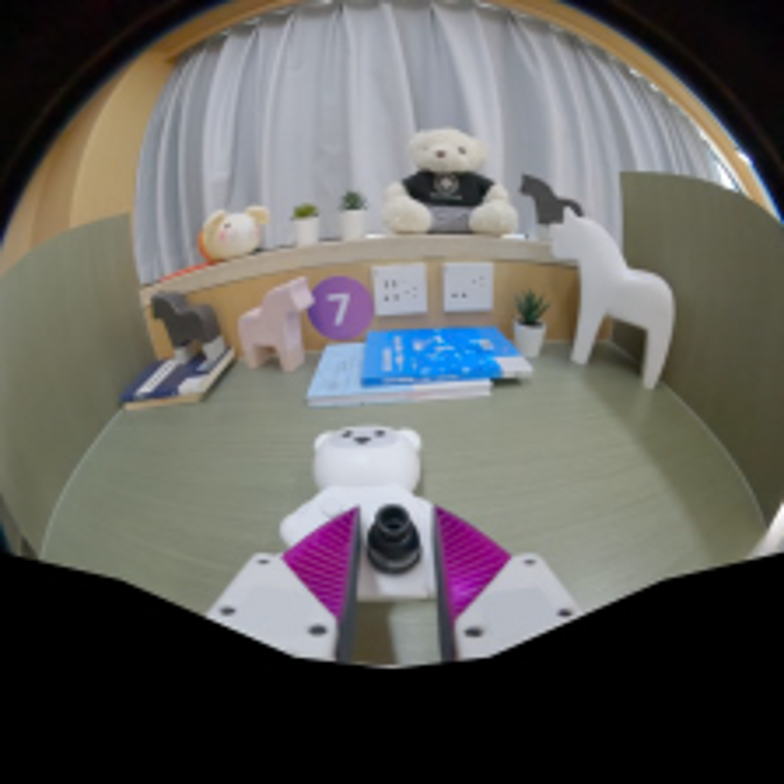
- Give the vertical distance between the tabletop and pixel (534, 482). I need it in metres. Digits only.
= 0.000
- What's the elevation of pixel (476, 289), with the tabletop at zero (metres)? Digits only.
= 0.103
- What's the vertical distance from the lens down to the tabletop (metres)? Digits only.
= 0.220
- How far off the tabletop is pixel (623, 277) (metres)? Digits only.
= 0.168
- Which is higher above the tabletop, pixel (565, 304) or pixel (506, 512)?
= pixel (565, 304)
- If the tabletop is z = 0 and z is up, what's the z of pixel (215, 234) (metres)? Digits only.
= 0.261
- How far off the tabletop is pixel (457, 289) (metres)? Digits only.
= 0.103
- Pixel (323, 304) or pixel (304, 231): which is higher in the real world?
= pixel (304, 231)
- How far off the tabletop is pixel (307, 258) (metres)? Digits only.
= 0.174
